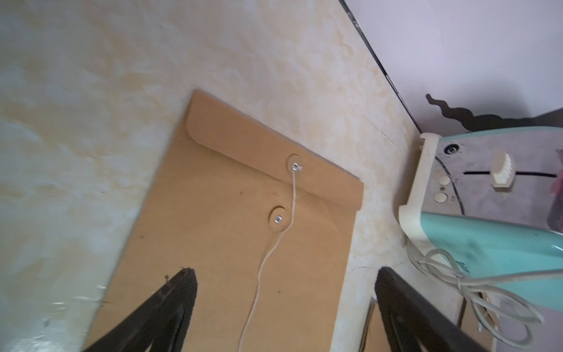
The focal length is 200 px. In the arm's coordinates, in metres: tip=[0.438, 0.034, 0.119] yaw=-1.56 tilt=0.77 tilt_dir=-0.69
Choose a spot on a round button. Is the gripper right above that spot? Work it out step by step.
Round button: pixel (440, 197)
Going straight down, the gripper lands at: (228, 240)
Error right in the image ~ 0.276 m
Error up in the image ~ 0.030 m
Image right, in the arm's axes = (cos(yaw), sin(yaw)) = (cos(-1.56), sin(-1.56)) = (0.011, -1.000)
Image up, in the arm's axes = (-sin(yaw), cos(yaw)) = (1.000, 0.011)
Move = error right * image right + error up * image up = 0.276 * (0.011, -1.000) + 0.030 * (1.000, 0.011) = (0.033, -0.276) m
Target = tip + move = (0.438, 0.034) + (0.033, -0.276) = (0.471, -0.242) m
Length of the move = sqrt(0.033**2 + (-0.276)**2) = 0.278 m
Lined up (within 0.02 m)? 0.278 >= 0.02, so no
